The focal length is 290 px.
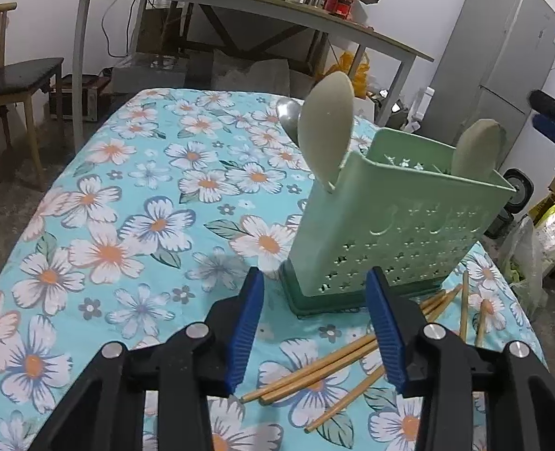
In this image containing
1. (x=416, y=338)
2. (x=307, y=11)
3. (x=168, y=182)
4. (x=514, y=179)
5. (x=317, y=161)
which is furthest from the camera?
(x=514, y=179)

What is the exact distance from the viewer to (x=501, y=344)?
0.231 m

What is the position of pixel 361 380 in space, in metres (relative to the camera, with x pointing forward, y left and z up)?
(0.190, -0.059, -0.117)

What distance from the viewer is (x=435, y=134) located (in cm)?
184.6

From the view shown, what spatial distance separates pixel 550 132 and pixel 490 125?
0.204 ft

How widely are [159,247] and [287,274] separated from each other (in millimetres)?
113

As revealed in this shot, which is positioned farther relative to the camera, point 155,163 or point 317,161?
point 155,163

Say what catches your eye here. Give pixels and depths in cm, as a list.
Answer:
- metal spoon (288, 116): 18.7 cm

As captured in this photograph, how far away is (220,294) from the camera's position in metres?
0.222

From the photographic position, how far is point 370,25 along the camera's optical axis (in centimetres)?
166.8

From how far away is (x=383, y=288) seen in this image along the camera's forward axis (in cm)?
10.1

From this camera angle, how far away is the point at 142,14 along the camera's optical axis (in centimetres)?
102.4

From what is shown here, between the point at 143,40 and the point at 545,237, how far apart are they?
2.391m

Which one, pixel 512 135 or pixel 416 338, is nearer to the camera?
pixel 416 338

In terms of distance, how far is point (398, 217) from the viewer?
0.182 metres

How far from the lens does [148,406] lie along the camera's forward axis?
0.140m

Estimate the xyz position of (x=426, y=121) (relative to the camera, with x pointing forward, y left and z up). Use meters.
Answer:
(1.949, -1.142, 0.803)

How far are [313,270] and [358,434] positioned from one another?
0.124 meters
